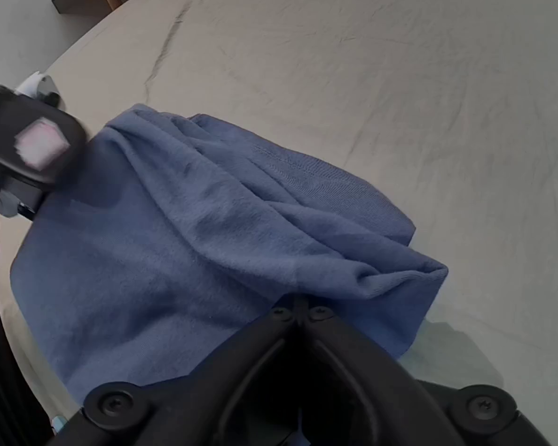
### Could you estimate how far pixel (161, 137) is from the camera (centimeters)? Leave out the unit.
14.9

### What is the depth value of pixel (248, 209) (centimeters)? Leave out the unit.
12.8

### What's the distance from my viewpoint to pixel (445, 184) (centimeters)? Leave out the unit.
13.9

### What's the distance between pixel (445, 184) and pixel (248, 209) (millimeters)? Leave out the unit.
116

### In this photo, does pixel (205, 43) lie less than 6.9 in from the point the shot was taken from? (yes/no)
No.

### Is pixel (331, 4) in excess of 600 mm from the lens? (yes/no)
No.

